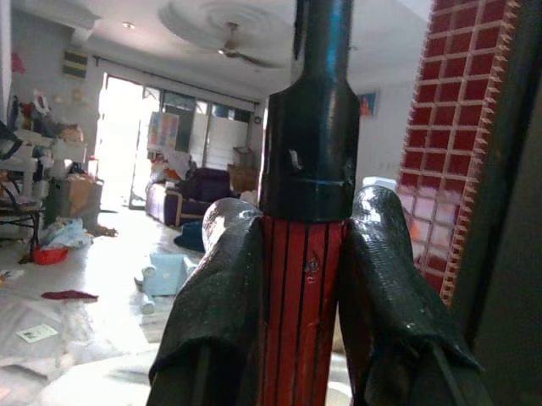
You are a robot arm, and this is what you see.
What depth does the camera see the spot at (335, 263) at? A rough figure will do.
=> 0.08 m
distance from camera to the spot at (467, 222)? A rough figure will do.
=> 0.67 m
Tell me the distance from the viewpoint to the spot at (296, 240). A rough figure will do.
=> 0.08 m
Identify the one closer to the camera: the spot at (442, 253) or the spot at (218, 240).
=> The spot at (218, 240)
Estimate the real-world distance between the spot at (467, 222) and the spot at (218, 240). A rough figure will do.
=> 0.71 m
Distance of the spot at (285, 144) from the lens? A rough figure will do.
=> 0.07 m
